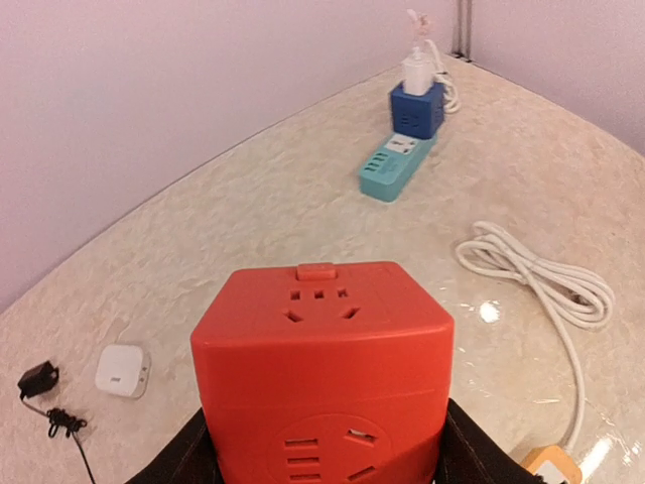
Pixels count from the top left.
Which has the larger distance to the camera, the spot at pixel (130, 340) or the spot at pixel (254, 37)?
spot at pixel (254, 37)
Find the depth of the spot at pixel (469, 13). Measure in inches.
24.9
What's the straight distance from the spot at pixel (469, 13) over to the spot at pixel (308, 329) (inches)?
32.9
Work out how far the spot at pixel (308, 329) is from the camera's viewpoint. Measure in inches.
2.8
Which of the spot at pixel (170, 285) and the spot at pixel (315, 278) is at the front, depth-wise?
spot at pixel (315, 278)
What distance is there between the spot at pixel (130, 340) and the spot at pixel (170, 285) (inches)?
3.3
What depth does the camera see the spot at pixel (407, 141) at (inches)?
17.8
